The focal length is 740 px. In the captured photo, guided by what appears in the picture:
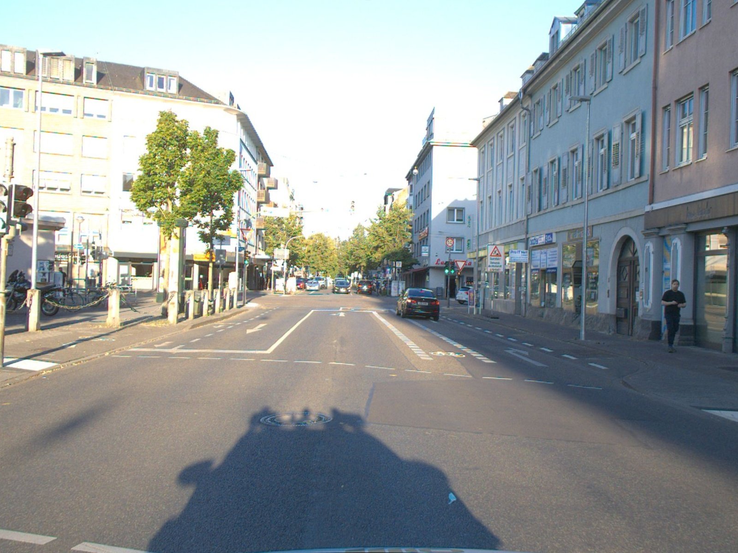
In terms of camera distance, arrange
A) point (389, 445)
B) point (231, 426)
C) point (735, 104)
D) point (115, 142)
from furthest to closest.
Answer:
1. point (115, 142)
2. point (735, 104)
3. point (231, 426)
4. point (389, 445)

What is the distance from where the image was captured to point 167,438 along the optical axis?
700cm

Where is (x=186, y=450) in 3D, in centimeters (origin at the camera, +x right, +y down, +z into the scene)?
(-162, 147, 661)

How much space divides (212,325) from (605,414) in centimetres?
1930

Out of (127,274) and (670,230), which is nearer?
(670,230)

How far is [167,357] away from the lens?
14.9 m

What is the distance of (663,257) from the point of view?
22.4m

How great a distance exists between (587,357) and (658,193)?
24.8ft

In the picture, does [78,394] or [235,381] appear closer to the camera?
[78,394]

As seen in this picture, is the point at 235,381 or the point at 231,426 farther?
the point at 235,381

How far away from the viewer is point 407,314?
116 ft

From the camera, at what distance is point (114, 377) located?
38.1 ft

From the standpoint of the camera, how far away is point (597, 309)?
27518 mm

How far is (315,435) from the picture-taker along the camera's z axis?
23.5 ft

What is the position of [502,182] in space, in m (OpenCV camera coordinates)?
(8.01, -5.39, 44.57)

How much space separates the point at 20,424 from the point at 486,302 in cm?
4221

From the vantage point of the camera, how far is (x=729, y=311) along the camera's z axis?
18.6 meters

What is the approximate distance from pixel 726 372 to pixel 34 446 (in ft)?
40.9

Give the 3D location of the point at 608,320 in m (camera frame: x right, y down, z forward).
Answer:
(8.47, 1.47, 26.39)

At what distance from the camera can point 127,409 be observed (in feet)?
28.7

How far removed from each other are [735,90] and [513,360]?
29.1 ft

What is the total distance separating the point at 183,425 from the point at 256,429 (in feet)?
2.56

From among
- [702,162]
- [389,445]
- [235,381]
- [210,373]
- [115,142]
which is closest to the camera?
[389,445]
